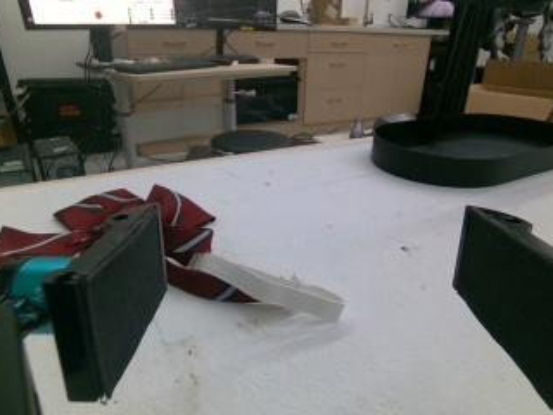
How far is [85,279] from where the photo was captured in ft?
0.21

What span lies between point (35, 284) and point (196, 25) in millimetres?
1952

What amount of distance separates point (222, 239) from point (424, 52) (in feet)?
12.79

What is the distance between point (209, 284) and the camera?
20.9 cm

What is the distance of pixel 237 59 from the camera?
185.5 centimetres

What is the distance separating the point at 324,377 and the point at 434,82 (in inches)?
159.25

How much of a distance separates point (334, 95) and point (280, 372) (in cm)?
324.1

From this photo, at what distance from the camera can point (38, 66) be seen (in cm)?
260.4

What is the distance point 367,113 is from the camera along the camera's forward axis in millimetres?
3465

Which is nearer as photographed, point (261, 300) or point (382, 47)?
point (261, 300)

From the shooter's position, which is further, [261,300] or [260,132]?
[260,132]

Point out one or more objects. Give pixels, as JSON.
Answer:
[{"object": "bow tie", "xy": [182, 208]}]

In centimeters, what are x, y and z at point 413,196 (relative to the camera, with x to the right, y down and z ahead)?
(12.9, -1.1, 35.5)

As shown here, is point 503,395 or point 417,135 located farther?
point 417,135

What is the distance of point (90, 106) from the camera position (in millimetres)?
2349

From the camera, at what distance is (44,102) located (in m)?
2.26

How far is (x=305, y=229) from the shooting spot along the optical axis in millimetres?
291

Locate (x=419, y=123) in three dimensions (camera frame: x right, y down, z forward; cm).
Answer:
(19.8, -11.7, 52.3)
